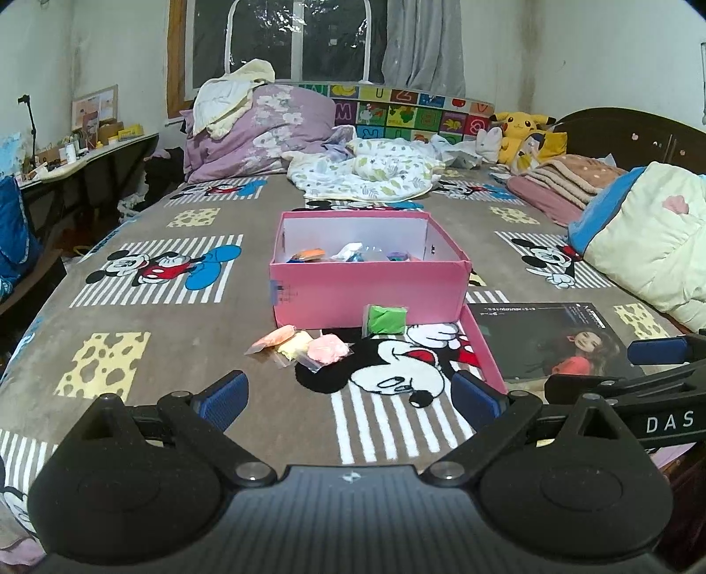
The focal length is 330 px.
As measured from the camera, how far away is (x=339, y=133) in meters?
1.397

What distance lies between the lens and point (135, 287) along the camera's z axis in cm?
54.7

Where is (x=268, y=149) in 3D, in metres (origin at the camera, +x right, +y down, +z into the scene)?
(-0.344, -0.605, 1.255)

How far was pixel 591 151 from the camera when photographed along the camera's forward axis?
118.2 cm

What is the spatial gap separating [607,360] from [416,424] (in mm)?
332

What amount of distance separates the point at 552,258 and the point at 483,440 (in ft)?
2.765

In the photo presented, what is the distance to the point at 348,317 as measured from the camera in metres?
0.478

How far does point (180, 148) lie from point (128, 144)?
33.3cm

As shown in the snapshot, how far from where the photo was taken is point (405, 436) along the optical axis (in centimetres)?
33.8

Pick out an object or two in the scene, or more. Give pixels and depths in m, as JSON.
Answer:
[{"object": "green clay bag", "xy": [386, 320], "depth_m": 0.469}, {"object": "pink clay bag", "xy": [328, 349], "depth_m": 0.428}, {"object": "yellow clay bag", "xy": [294, 346], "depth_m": 0.436}, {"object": "Mickey Mouse bedspread", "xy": [146, 353], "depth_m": 0.406}, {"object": "pink cardboard box", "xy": [371, 289], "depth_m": 0.455}]

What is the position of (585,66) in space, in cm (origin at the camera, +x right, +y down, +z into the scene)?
(131.9, -127.9, 114.7)

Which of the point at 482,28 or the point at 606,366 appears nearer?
the point at 606,366

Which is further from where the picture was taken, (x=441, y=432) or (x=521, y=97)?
(x=521, y=97)

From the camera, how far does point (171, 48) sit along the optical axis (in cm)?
132.9

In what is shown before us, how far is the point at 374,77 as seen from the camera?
1.619 metres

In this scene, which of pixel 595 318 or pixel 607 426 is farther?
pixel 595 318

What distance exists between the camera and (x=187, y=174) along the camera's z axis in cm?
139.2

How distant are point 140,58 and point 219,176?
1.193m
